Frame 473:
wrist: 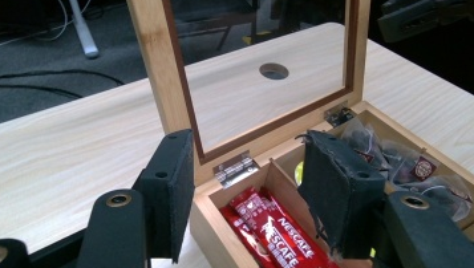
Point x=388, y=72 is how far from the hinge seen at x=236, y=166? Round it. about 40 cm
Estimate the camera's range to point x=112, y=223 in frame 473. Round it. about 6 cm
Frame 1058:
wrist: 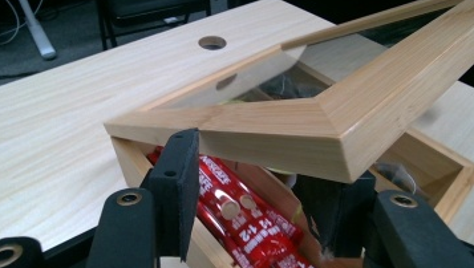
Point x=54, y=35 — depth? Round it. about 167 cm
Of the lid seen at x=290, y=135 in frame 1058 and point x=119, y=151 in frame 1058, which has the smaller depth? the lid seen at x=290, y=135 in frame 1058
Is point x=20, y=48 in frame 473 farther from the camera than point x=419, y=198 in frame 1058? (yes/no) yes
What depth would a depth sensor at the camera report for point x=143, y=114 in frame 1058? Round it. about 22 cm
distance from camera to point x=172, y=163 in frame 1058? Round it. about 8 cm
